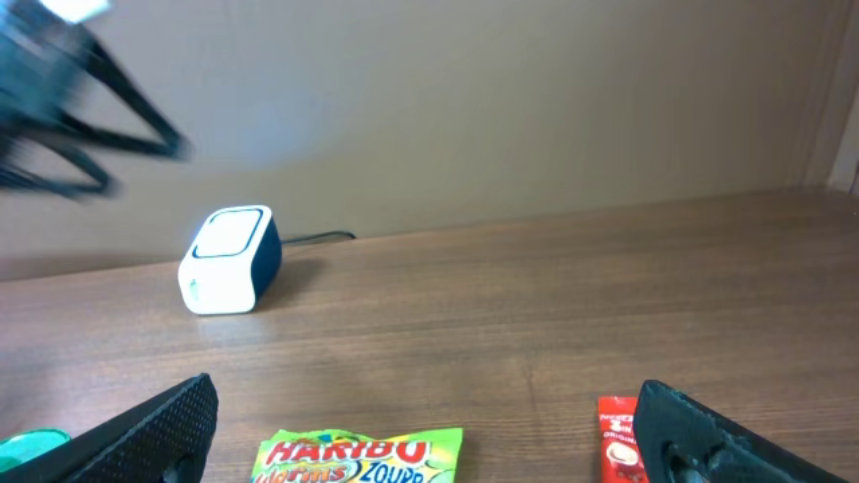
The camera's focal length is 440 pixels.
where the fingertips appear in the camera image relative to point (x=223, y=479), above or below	above
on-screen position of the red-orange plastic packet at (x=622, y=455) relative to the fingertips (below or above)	below
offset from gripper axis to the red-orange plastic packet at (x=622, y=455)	12.2 centimetres to the right; 16.4 centimetres down
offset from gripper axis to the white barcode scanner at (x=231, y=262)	21.8 centimetres to the left; 15.1 centimetres down
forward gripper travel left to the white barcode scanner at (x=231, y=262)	35.4 centimetres
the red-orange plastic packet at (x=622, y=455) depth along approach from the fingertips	12.0 centimetres
